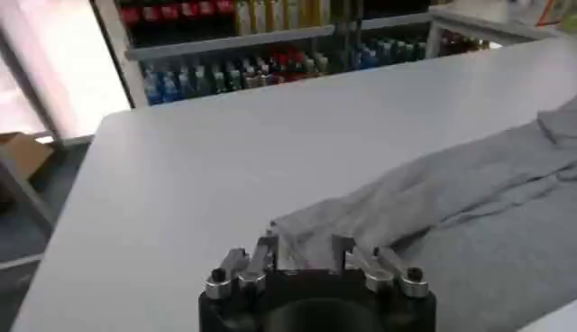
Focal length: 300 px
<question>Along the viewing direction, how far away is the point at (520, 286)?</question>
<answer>0.25 metres from the camera.</answer>
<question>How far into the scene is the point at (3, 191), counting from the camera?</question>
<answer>It's about 1.47 metres away.</answer>
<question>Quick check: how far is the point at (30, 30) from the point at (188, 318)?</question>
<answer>That's roughly 1.97 metres.</answer>
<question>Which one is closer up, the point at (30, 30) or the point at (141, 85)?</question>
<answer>The point at (141, 85) is nearer the lens.</answer>
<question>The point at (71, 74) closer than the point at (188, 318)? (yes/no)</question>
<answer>No</answer>
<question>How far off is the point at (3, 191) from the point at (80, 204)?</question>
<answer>Somewhere around 1.61 metres.</answer>
